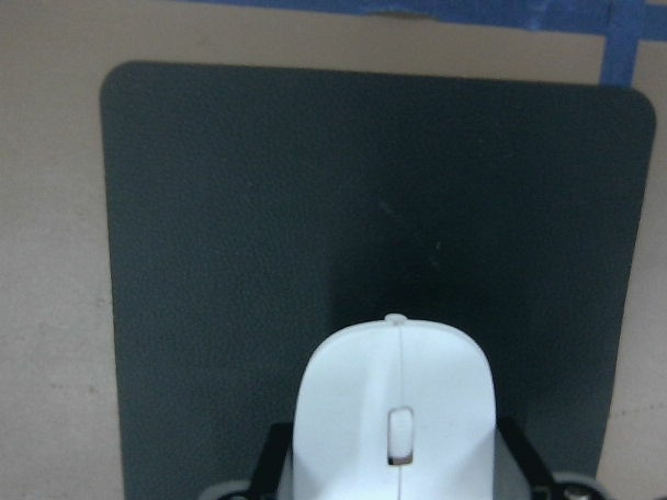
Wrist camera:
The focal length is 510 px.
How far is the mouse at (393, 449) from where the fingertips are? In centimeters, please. 2.5
